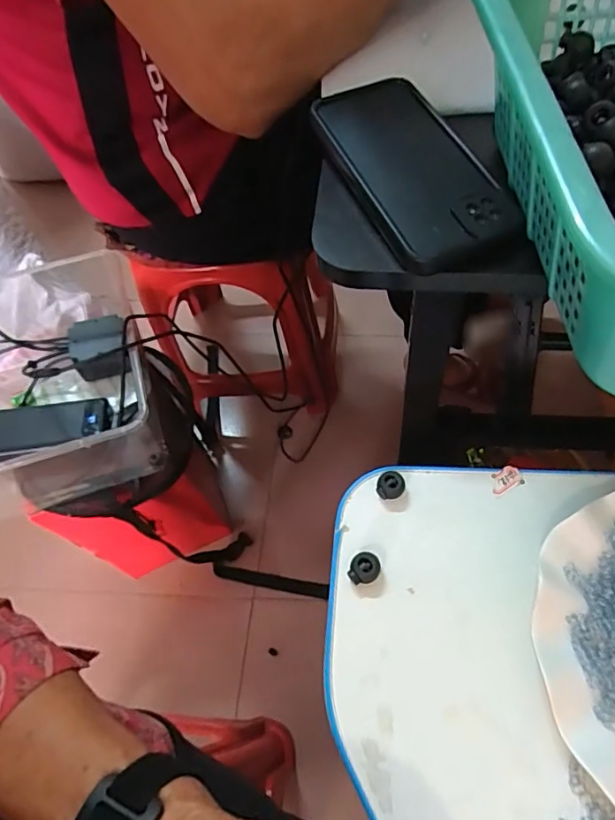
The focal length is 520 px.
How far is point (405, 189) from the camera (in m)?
0.331
